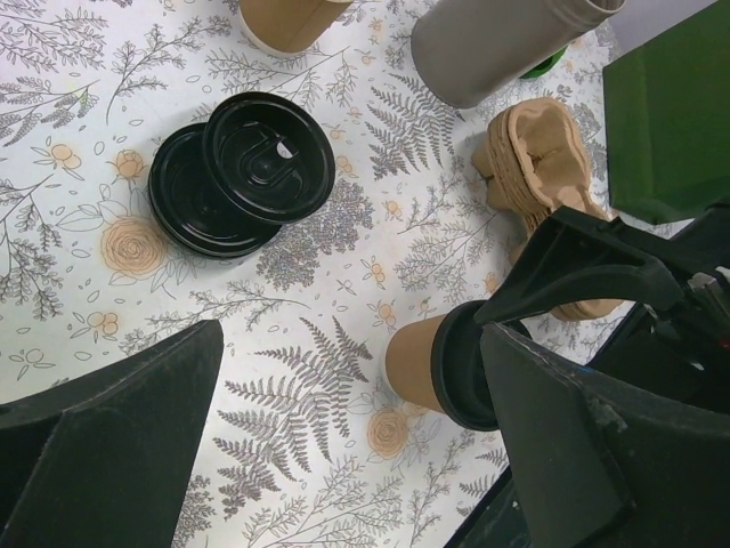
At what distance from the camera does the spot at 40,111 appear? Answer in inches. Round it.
11 inches.
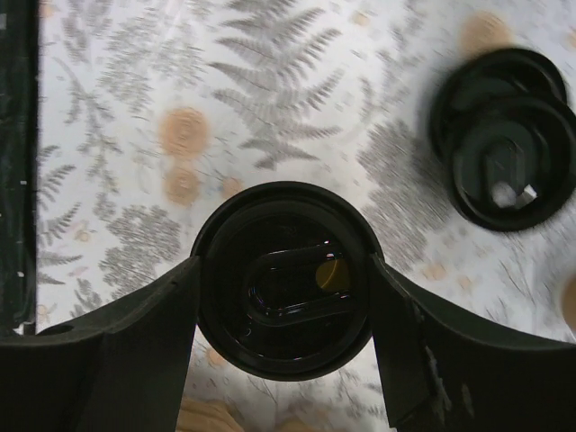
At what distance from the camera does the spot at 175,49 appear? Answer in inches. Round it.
11 inches.
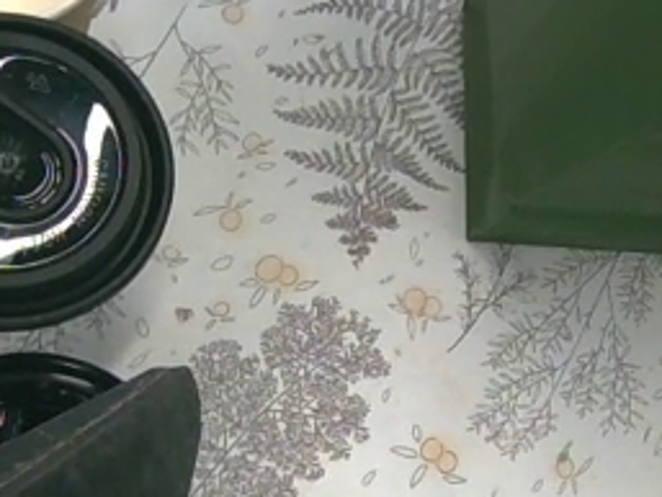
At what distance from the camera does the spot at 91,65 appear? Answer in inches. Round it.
12 inches.
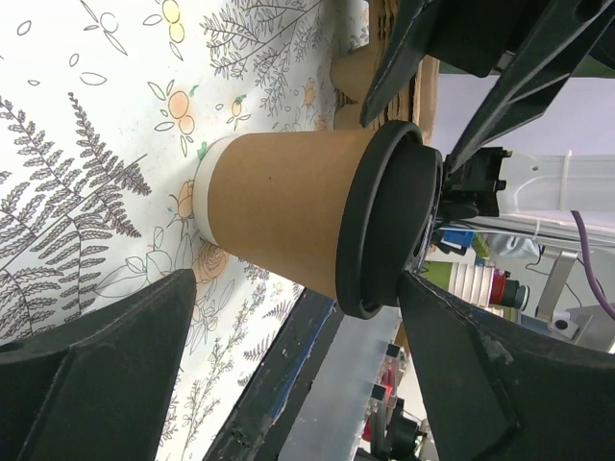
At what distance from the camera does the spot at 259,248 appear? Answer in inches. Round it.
7 inches.
